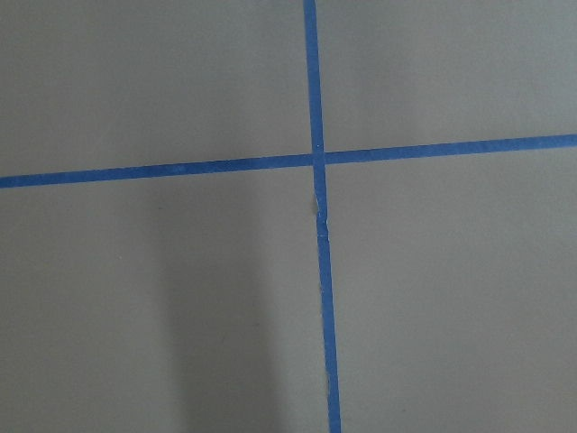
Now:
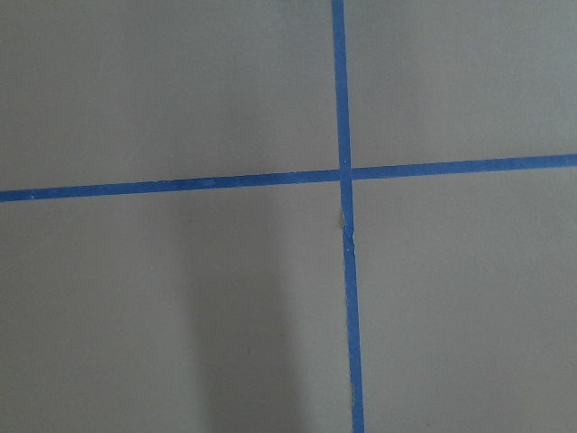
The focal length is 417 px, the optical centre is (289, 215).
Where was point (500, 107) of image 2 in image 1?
[474, 89]
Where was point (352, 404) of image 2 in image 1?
[327, 392]
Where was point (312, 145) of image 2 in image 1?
[284, 129]
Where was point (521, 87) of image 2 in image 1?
[495, 69]
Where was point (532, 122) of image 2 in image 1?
[506, 104]
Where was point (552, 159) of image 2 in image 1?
[526, 141]
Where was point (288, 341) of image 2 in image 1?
[262, 330]
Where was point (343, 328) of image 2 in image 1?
[318, 316]
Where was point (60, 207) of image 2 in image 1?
[24, 195]
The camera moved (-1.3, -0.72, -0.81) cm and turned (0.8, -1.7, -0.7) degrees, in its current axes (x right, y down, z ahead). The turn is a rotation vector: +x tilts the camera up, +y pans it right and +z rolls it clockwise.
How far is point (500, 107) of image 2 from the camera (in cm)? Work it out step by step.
Match in image 1: (474, 89)
Lens distortion: small
Without the rotation = (474, 89) rotated by (-0.8, 1.7, 0.7) degrees = (490, 96)
Parallax in y = 96 - 107 = -11 px
Pixels from centre = 96 - 215 = -119 px
Depth = (focal length * move down - pixels from centre * move ahead) / parallax = (417 * (-0.72) - (-119) * (-0.81)) / (-11) = (-300.24 - 96.39) / (-11) = -396.63 / (-11) = 36.1 cm
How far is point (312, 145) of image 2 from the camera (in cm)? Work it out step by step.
Match in image 1: (284, 129)
Lens distortion: small
Without the rotation = (284, 129) rotated by (-0.8, 1.7, 0.7) degrees = (297, 135)
Parallax in x = 297 - 312 = -15 px
Pixels from centre = 297 - 289 = 8 px
Depth = (focal length * move right - pixels from centre * move ahead) / parallax = (417 * (-1.3) - 8 * (-0.81)) / (-15) = (-542.1 - (-6.48)) / (-15) = -535.62 / (-15) = 35.7 cm
